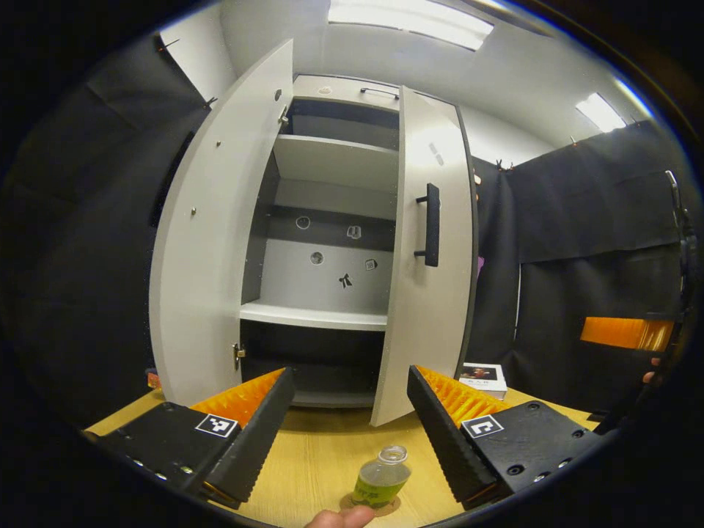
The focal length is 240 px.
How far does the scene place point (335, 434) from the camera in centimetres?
42.4

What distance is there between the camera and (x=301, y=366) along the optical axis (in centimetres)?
58.1

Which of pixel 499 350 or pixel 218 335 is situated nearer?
pixel 218 335

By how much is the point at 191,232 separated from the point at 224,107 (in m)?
0.168

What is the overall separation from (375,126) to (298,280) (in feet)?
1.847

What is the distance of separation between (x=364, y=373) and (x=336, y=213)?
538mm

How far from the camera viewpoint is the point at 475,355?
3.000 ft

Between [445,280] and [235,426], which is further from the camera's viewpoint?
[445,280]

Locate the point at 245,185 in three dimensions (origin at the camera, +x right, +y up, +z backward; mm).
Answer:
(-175, 147, -337)

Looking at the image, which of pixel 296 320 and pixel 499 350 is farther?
pixel 499 350

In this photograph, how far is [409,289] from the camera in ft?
1.204

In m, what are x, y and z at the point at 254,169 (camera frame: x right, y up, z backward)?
(-0.173, 0.193, -0.362)

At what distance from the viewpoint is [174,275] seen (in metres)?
0.171

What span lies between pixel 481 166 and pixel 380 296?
97.0 cm

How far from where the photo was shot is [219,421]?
0.062 metres

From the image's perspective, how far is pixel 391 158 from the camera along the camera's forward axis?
0.521m

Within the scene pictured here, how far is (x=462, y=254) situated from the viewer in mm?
455

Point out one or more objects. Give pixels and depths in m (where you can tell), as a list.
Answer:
- cabinet [331,241]: 0.692 m
- wooden table [318,469]
- small box [482,378]: 0.527 m
- round coaster [391,507]
- dark bar handle [431,224]: 0.369 m
- bottle [383,478]
